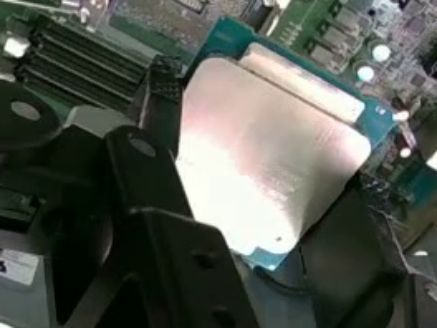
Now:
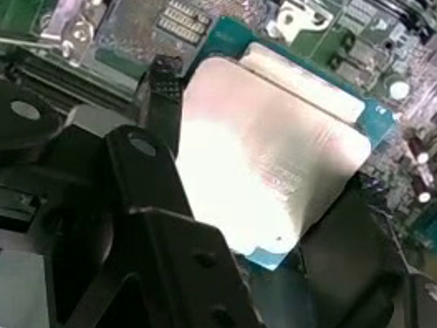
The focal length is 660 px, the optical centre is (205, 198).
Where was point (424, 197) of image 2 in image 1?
[405, 153]
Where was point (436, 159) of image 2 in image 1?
[416, 118]
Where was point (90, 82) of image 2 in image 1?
[104, 46]
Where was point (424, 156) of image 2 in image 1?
[404, 114]
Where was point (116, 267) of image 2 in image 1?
on the gripper
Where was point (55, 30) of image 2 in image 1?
out of view
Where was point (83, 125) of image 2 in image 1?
on the gripper
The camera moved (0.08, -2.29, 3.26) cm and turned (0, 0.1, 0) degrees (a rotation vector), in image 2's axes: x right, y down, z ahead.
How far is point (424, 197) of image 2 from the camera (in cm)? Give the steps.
In image 1: (405, 153)
Lens distortion: small
Corrected for the turn = (405, 153) rotated by (0, -0.1, 0) degrees = (404, 153)
Shift in y = 153 − 197 = -44 px
Pixels from centre = 153 − 198 = -45 px
Depth = (focal length × move down − pixels from centre × move ahead) / shift = (660 × (-2.29) − (-45) × 3.26) / (-44) = (-1511.4 − (-146.7)) / (-44) = -1364.7 / (-44) = 31.0 cm
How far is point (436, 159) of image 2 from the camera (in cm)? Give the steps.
In image 1: (416, 118)
Lens distortion: small
Corrected for the turn = (416, 118) rotated by (0, -0.1, 0) degrees = (415, 118)
Shift in y = 118 − 159 = -41 px
Pixels from centre = 118 − 198 = -80 px
Depth = (focal length × move down − pixels from centre × move ahead) / shift = (660 × (-2.29) − (-80) × 3.26) / (-41) = (-1511.4 − (-260.8)) / (-41) = -1250.6 / (-41) = 30.5 cm
